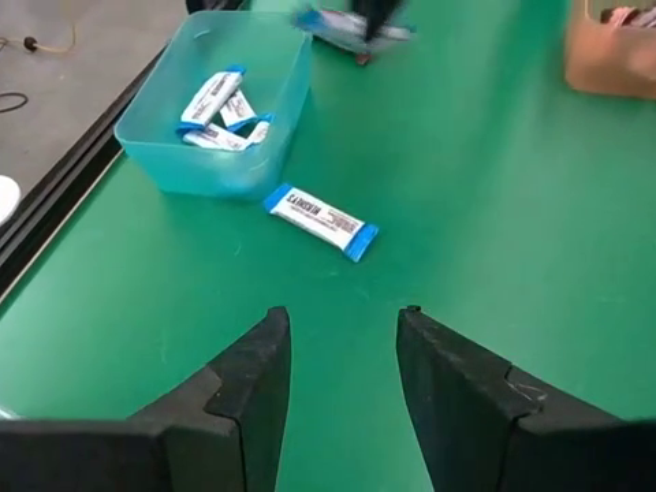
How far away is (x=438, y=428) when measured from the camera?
8.2cm

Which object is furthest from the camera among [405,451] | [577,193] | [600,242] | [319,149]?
[319,149]

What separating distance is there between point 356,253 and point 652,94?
0.309 metres

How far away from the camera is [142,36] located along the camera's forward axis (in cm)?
214.1

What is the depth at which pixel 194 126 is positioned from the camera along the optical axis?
0.409 metres

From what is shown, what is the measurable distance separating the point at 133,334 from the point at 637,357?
336 millimetres

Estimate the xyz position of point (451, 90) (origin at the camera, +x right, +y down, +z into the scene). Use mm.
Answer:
(119, -149, 433)

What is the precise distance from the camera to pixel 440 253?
1.097ft

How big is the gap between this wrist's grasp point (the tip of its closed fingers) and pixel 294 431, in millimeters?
188

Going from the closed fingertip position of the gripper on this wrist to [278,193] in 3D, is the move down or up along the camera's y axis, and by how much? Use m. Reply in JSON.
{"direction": "up", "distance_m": 0.064}

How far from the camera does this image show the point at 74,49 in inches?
84.10

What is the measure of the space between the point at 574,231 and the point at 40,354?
40.3 cm

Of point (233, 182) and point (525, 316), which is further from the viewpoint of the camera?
point (233, 182)

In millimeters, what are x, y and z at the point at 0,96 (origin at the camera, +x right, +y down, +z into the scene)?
(-1533, -701, 1979)

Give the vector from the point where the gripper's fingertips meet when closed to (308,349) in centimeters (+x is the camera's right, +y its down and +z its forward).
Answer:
(-1.8, 5.0, 18.9)

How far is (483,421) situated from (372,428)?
22.0 cm

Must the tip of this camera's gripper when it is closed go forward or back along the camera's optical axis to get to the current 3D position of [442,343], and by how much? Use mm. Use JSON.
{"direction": "back", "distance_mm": 24}

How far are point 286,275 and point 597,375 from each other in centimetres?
21.3

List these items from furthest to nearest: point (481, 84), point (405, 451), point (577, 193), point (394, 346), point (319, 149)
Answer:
point (481, 84), point (319, 149), point (577, 193), point (394, 346), point (405, 451)

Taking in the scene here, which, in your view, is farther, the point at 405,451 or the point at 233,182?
the point at 233,182

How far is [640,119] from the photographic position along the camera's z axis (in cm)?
39.5

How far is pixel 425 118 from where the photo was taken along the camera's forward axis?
0.416 metres

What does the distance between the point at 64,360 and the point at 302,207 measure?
0.685 feet

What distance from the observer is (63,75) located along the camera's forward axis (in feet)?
6.618

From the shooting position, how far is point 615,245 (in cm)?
32.8

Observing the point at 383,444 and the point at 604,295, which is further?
the point at 604,295

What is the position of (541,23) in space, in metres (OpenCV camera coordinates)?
(0.227, -0.237, 0.482)
